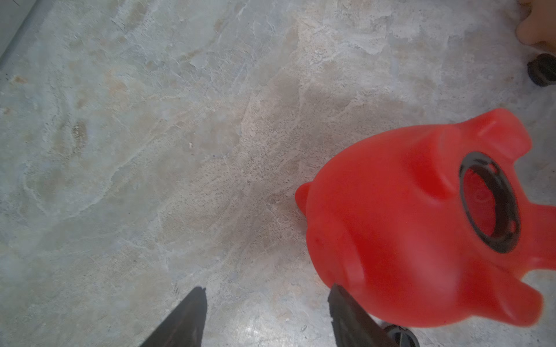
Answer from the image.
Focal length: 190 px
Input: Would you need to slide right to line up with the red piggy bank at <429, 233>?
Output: yes
